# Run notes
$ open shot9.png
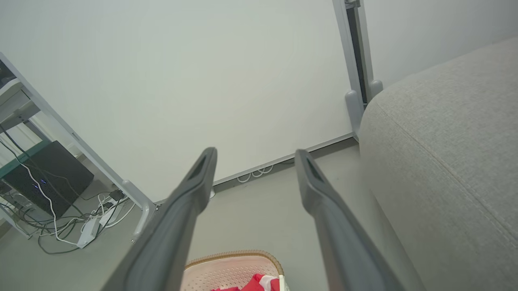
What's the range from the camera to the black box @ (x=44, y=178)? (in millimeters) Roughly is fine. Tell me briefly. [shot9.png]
Somewhere near 1278 mm.
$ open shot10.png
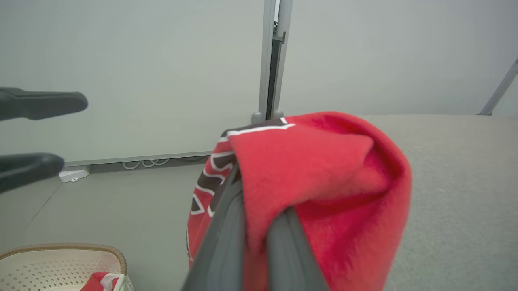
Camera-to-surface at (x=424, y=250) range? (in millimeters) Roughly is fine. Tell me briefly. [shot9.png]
About 259 mm from the camera.
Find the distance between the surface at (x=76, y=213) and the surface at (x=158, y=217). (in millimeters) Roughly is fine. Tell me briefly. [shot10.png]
I get 268 mm.
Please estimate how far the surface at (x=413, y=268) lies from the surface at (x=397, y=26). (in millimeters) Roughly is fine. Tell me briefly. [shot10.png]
approx 753 mm
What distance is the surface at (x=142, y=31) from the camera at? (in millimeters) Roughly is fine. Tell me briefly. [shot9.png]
The surface at (x=142, y=31) sits about 544 mm away.
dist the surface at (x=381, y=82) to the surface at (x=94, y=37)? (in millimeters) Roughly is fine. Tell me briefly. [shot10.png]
Close to 941 mm.
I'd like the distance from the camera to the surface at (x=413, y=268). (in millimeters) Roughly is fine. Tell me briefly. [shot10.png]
Roughly 178 mm from the viewpoint.
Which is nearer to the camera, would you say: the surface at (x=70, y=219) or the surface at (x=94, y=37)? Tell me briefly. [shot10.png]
It looks like the surface at (x=94, y=37) is nearer.
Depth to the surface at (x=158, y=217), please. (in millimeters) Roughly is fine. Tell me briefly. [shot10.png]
Approximately 615 mm.
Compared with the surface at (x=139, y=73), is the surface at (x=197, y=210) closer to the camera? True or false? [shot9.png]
true
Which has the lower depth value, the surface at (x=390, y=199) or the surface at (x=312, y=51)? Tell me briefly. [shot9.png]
Looks like the surface at (x=390, y=199).
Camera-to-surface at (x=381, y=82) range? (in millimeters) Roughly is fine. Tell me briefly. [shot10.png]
Around 750 mm.
